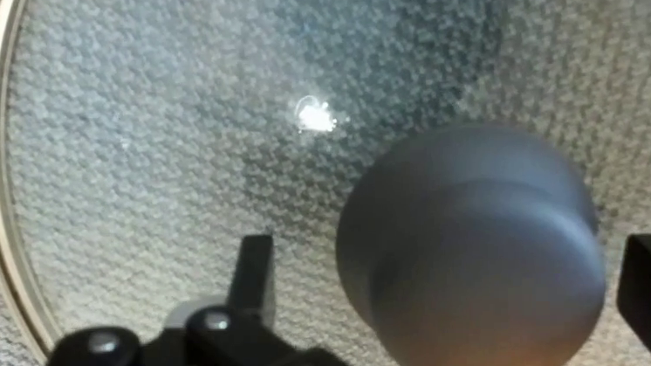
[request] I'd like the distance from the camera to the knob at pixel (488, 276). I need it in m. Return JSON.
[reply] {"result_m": 0.135}
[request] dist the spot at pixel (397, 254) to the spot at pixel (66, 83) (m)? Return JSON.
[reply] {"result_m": 0.103}
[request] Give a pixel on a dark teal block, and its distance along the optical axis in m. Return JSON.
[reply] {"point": null, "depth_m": null}
